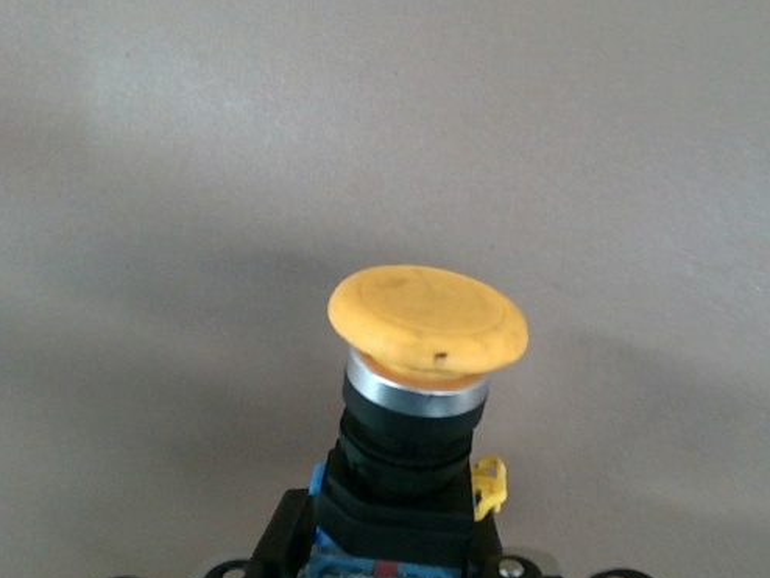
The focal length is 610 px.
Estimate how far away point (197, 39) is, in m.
0.238
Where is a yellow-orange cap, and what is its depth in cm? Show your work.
Position in the image: (438, 329)
Opposite edges: (329, 302), (522, 350)
Size in the image = √((522 − 329)² + (350 − 302)²) = 199 px
Physical size ≈ 4.3 cm
Distance = focal length × physical size / size in the image = 610 × 4.3 / 199 = 13.2 cm
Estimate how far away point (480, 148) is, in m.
0.225
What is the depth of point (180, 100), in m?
0.241
